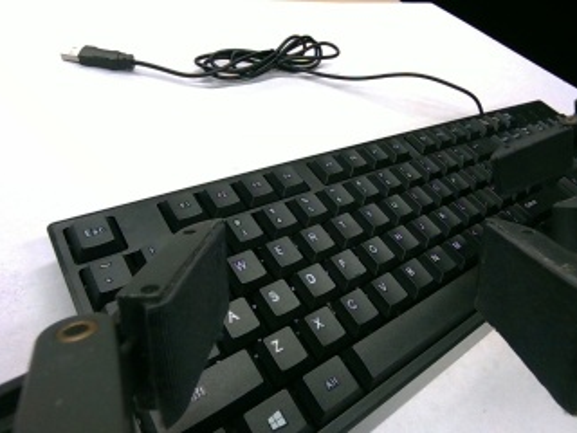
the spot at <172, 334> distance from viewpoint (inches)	3
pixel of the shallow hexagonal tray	no shallow hexagonal tray in view
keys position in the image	<316, 280>
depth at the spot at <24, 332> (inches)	6
